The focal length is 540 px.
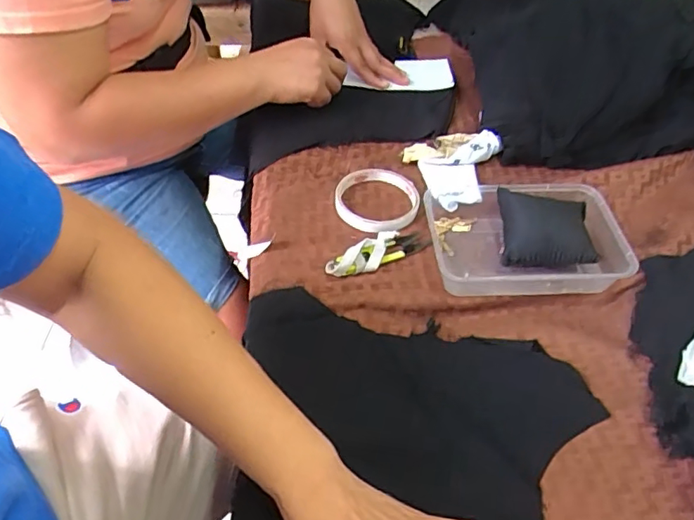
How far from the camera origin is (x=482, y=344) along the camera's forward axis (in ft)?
1.52

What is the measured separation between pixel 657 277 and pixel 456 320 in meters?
0.19

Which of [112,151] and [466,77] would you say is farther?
[466,77]

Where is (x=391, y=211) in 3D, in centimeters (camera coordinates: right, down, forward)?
(4.4, -4.9, 54.4)

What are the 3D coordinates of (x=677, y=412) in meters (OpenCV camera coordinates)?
(0.235, 0.109, 0.385)

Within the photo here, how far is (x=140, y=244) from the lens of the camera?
359 mm

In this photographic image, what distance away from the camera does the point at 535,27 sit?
72.7cm

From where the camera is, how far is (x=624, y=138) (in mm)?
596

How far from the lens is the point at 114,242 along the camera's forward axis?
34.9 centimetres

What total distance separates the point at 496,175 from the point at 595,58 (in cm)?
17.5

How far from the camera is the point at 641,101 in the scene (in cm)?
59.7

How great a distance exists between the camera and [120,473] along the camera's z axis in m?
0.46

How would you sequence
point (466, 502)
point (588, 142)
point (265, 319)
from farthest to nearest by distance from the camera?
1. point (588, 142)
2. point (265, 319)
3. point (466, 502)

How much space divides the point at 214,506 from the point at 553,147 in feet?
1.69

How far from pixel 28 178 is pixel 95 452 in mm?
271

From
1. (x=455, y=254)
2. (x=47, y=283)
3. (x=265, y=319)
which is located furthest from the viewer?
(x=455, y=254)

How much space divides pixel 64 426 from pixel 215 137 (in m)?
0.47

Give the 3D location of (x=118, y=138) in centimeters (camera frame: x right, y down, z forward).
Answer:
(-23.1, -12.3, 54.9)

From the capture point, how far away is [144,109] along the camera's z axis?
1.790 feet

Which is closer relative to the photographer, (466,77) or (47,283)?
(47,283)

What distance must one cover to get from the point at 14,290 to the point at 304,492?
0.21m

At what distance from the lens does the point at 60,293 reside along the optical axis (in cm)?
33.5

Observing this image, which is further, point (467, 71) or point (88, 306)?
point (467, 71)
